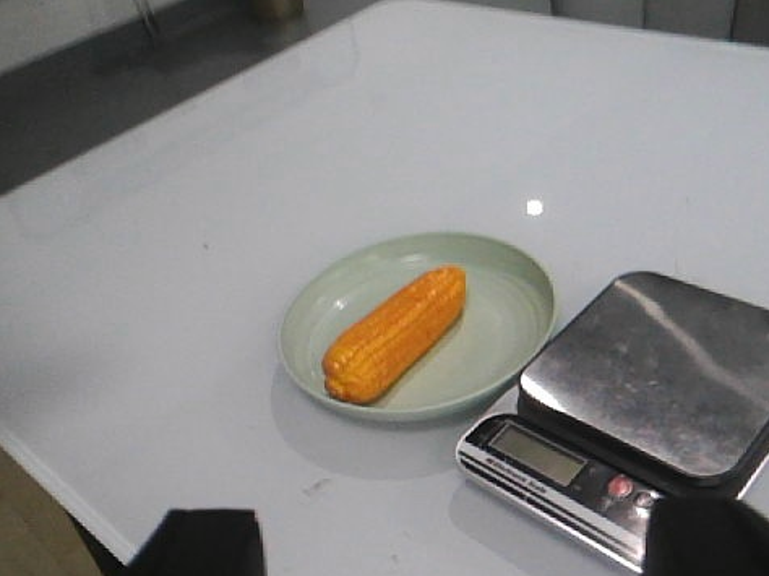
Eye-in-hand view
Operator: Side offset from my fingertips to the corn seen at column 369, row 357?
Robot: Left 4.8 centimeters.
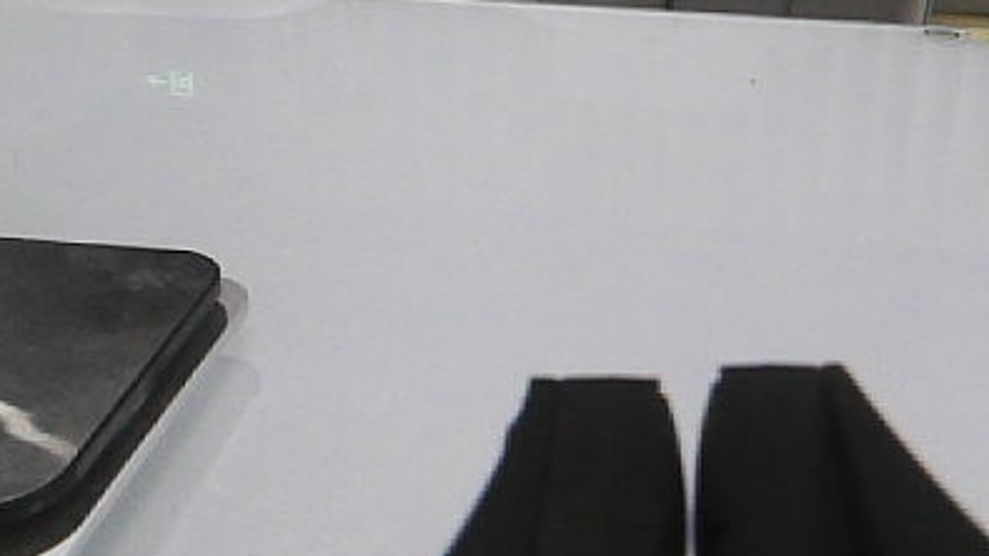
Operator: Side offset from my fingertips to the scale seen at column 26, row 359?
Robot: Left 20.5 centimeters.
